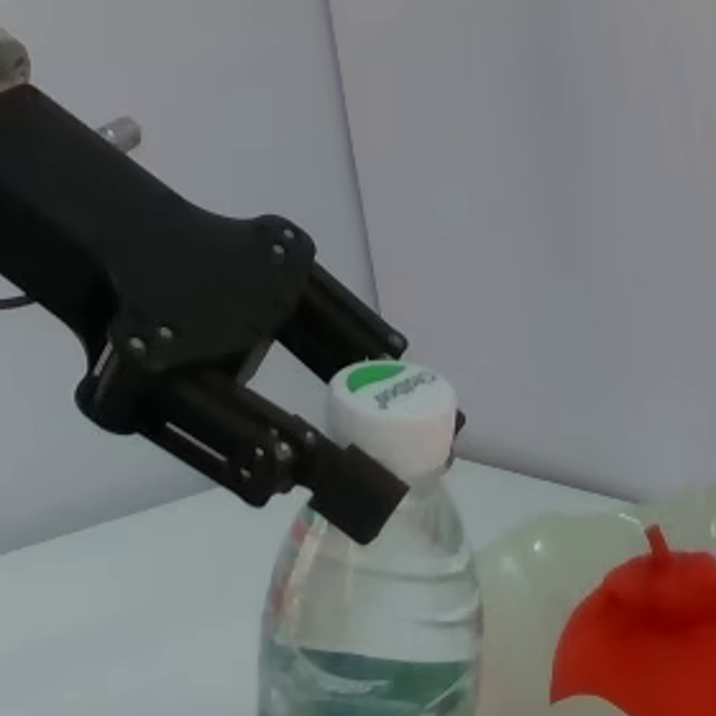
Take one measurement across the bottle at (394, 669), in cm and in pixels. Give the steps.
Real size ≈ 5.6 cm
Endpoints: (261, 666), (476, 672)
Apparent size = √((476 - 261)² + (672 - 666)²) = 215 px
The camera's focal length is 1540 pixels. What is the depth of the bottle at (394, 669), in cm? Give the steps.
Distance = focal length × real size / apparent size = 1540 × 5.6 / 215 = 40.1 cm
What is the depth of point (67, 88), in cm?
92.1
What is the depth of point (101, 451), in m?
0.976
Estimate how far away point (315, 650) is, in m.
0.395
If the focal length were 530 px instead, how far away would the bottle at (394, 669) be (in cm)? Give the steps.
Distance = focal length × real size / apparent size = 530 × 5.6 / 215 = 13.8 cm
